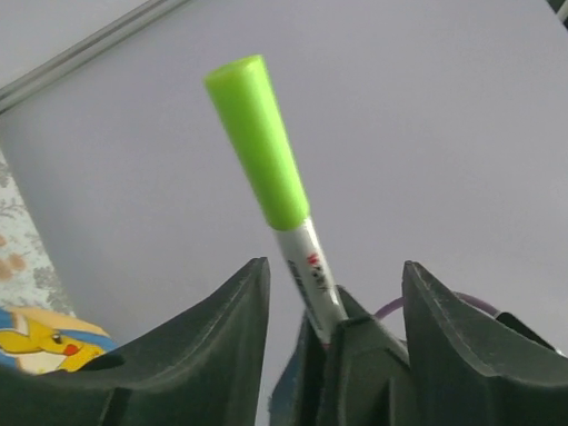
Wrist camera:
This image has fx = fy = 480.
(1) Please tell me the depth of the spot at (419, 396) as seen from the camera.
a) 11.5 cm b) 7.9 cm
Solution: a)
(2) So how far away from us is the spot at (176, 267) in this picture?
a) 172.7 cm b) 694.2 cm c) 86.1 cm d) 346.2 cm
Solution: c)
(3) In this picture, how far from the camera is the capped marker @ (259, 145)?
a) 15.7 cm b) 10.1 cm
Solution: b)
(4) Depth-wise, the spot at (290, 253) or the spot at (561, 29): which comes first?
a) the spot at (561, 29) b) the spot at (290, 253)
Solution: b)
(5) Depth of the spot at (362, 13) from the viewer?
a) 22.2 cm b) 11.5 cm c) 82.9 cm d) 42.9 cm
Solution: c)
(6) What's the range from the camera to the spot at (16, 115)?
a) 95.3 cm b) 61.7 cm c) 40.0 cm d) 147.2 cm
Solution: a)
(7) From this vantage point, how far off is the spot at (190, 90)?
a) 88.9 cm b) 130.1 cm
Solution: a)
